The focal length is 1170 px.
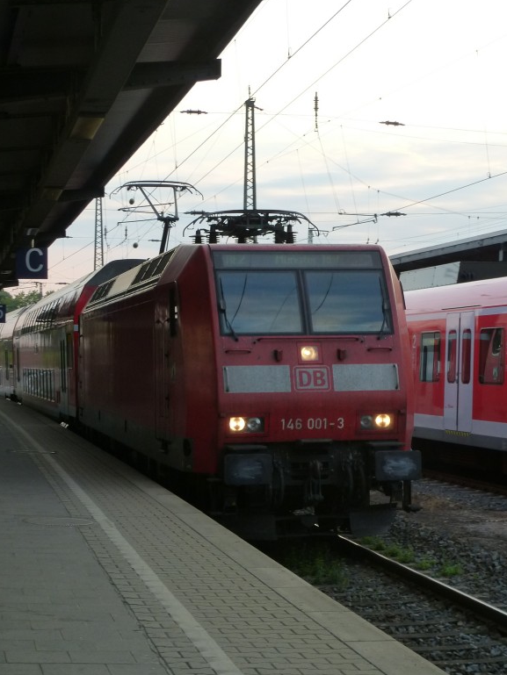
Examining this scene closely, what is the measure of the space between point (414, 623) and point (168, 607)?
2.30 m

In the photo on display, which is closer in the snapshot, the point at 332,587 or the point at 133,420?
the point at 332,587

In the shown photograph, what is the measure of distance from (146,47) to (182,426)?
12.2 feet

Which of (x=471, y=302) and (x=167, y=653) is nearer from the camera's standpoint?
(x=167, y=653)

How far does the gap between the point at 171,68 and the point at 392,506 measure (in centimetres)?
501

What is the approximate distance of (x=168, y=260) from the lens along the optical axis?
39.7 feet

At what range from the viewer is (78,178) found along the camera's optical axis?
19.0 metres

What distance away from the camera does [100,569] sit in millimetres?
8078

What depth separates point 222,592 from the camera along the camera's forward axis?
7448mm

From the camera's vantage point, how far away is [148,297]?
507 inches

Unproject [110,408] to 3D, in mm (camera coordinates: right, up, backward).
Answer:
(-2105, -1046, -17198)

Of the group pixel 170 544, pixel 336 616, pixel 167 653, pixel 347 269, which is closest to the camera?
pixel 167 653

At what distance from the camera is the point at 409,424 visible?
1100 cm

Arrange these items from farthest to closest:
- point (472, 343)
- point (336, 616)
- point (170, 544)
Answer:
point (472, 343) → point (170, 544) → point (336, 616)

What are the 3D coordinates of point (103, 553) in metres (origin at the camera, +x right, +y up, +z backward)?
(-1.12, -1.62, -8.75)

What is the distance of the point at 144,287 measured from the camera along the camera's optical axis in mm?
13319

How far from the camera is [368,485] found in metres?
10.7

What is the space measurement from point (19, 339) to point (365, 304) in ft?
91.8

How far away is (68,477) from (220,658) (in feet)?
29.9

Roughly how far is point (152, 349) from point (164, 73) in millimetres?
2994

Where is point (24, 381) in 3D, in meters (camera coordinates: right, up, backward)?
(-7.44, -1.43, -38.02)

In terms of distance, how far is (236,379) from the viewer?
1055 cm

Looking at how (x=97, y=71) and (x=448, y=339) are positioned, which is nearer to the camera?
(x=97, y=71)
